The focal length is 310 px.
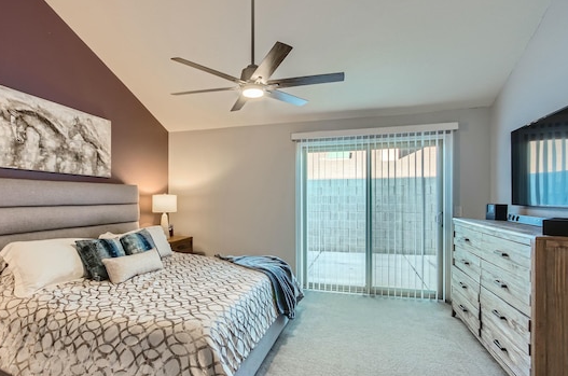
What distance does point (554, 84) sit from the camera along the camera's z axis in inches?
107

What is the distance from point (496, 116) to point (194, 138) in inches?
157

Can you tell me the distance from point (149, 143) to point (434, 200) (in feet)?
12.9

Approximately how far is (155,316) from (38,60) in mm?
2737

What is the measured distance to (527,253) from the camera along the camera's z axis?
2.14 m

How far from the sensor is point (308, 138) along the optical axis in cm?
433

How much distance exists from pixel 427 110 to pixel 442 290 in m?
2.26

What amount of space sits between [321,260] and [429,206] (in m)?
1.55

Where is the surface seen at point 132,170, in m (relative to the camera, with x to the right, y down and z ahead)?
(-2.03, -0.23, 4.02)

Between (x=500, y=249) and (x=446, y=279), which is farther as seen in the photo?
(x=446, y=279)

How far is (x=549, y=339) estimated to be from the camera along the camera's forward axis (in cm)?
202

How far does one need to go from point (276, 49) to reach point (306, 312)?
2802mm

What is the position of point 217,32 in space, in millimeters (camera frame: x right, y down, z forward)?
(-669, -1540, 3028)

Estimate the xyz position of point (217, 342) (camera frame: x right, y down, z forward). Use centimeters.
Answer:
(-36, 83, 167)

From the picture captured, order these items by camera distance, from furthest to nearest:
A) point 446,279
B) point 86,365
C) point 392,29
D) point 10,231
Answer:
point 446,279 → point 392,29 → point 10,231 → point 86,365

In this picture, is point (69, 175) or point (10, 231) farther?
point (69, 175)

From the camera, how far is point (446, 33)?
2978mm

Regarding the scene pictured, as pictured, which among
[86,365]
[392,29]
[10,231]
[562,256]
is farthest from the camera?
[392,29]

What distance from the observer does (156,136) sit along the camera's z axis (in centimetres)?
459

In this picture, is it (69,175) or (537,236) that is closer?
(537,236)

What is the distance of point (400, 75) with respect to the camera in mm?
3525

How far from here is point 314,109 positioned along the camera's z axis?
4152 mm

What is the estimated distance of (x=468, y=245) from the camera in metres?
3.19
